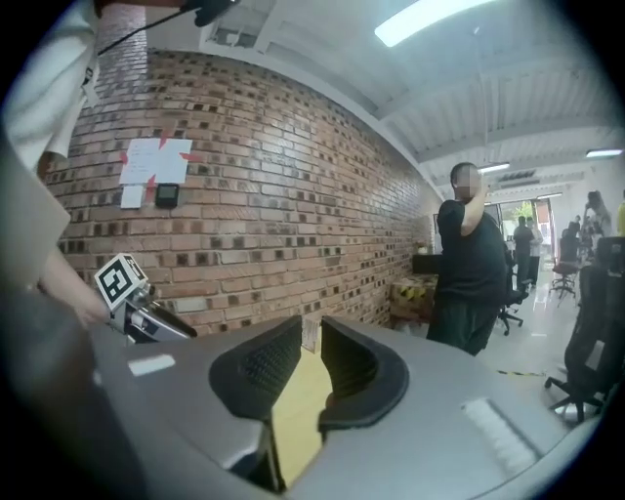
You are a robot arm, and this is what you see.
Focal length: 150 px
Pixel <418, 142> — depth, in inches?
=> Estimated at 77.4 in.
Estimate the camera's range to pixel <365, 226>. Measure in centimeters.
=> It's about 109.5 cm away.
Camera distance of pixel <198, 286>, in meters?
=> Depth: 0.488 m.
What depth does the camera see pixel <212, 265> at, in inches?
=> Depth: 20.6 in.
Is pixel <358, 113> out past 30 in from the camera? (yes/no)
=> Yes.
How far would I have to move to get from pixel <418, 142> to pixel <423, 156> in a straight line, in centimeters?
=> Roughly 41.0 cm.
